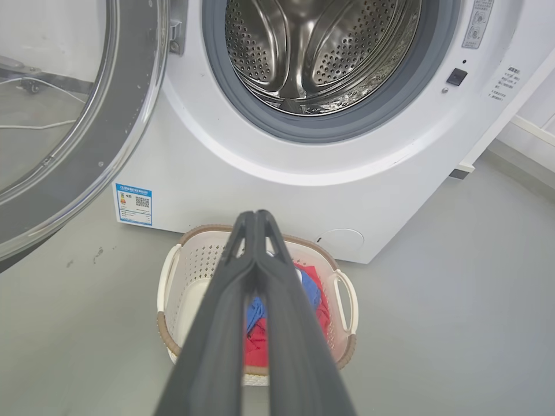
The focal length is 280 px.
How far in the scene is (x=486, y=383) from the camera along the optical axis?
0.620m

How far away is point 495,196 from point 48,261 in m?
1.629

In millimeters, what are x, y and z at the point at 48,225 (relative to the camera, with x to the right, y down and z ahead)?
(-206, 16, 243)

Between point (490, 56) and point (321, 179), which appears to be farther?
point (321, 179)

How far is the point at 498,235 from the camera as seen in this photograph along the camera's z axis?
1057 millimetres

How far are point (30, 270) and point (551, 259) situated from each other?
5.163ft

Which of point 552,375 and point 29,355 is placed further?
point 552,375

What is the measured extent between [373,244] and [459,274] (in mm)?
379

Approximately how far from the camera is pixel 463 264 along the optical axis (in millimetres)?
885

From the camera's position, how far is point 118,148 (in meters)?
0.280

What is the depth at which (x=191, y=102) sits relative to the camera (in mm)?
440

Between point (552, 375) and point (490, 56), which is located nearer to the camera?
point (490, 56)

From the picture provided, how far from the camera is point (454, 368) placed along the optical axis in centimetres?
62.7

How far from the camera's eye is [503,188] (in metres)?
1.373

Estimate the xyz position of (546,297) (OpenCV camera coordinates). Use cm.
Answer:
(84.1, 28.0, 88.0)

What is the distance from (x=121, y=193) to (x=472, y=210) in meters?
1.232

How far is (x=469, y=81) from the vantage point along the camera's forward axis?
1.379 ft

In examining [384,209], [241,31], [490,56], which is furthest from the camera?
[241,31]

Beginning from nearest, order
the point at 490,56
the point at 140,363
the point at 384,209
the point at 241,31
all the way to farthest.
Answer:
the point at 490,56, the point at 140,363, the point at 384,209, the point at 241,31

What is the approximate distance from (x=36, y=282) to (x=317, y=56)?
81.6cm

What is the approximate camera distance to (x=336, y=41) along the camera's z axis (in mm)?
723

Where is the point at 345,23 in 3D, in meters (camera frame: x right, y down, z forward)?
(0.170, -0.465, 0.696)

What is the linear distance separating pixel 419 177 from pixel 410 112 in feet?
0.419
